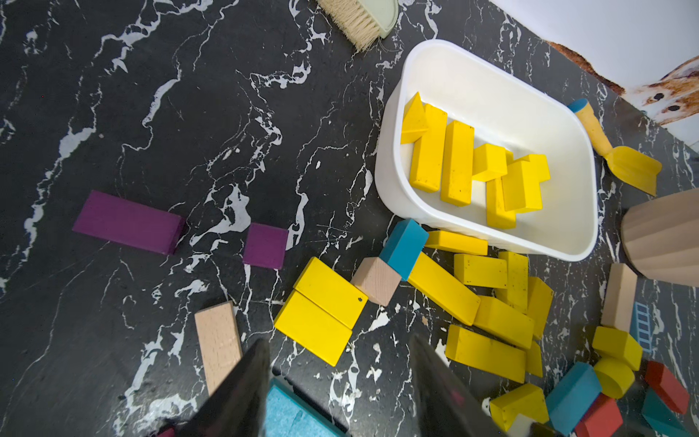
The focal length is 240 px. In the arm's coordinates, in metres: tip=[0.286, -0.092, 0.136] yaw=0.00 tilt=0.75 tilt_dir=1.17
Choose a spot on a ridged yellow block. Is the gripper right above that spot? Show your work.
Ridged yellow block: at (428, 152)
Spot straight below the gripper: (296, 308)
Offset right in the picture ≈ 0.134 m
Offset up in the picture ≈ 0.143 m
Picture right, in the arm's axes = (cos(yaw), sin(yaw)) = (cos(0.00), sin(0.00)) = (1.000, 0.000)
Picture up, in the arm's axes = (-sin(yaw), cos(yaw)) = (0.000, 1.000)
Move = offset right * picture right + offset up * picture up = 0.134 * (1.000, 0.000) + 0.143 * (0.000, 1.000) = (0.134, 0.143) m
New position = tip + move = (0.286, -0.092) + (0.134, 0.143) = (0.420, 0.051) m
Length of the move = sqrt(0.134^2 + 0.143^2) = 0.196 m
Lined up (within 0.02 m)? 0.196 >= 0.02, so no
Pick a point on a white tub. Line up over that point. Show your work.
White tub: at (518, 119)
Spot straight below the gripper: (296, 308)
Offset right in the picture ≈ 0.249 m
Offset up in the picture ≈ 0.190 m
Picture right, in the arm's axes = (cos(yaw), sin(yaw)) = (cos(0.00), sin(0.00)) = (1.000, 0.000)
Picture up, in the arm's axes = (-sin(yaw), cos(yaw)) = (0.000, 1.000)
Move = offset right * picture right + offset up * picture up = 0.249 * (1.000, 0.000) + 0.190 * (0.000, 1.000) = (0.249, 0.190) m
New position = tip + move = (0.286, -0.092) + (0.249, 0.190) = (0.535, 0.098) m
Length of the move = sqrt(0.249^2 + 0.190^2) = 0.313 m
Lined up to begin with (within 0.02 m)? 0.313 >= 0.02, so no
